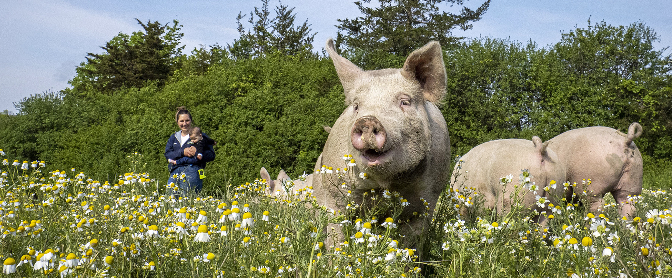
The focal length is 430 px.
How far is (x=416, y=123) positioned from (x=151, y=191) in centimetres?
352

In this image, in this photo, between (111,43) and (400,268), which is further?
(111,43)

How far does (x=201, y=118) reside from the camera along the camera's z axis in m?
16.2

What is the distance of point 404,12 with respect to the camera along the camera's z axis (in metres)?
26.3

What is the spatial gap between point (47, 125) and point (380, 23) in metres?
18.4

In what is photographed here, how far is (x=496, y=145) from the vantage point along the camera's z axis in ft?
20.2

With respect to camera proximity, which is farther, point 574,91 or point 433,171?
point 574,91

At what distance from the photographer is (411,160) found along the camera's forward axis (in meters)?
3.14

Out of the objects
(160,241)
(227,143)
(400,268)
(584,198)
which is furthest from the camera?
(227,143)

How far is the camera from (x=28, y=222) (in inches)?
101

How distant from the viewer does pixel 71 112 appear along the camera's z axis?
64.2ft

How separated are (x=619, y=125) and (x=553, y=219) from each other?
1861 centimetres

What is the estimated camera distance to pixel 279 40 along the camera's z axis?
38281 mm

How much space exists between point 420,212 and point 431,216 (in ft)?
0.39

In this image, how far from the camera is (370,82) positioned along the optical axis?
3530 millimetres

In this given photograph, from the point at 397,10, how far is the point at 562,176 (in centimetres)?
2161

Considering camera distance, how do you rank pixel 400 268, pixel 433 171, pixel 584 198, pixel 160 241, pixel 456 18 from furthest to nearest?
pixel 456 18 → pixel 584 198 → pixel 433 171 → pixel 160 241 → pixel 400 268

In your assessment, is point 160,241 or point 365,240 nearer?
point 365,240

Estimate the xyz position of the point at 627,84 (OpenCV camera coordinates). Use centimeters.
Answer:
(1295, -243, 1933)

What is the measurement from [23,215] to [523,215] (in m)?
3.67

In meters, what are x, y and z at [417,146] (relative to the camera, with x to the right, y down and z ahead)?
(0.60, 0.05, 3.20)

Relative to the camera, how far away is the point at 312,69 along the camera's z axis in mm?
17877

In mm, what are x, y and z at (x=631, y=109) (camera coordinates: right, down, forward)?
(12930, -1311, 19007)
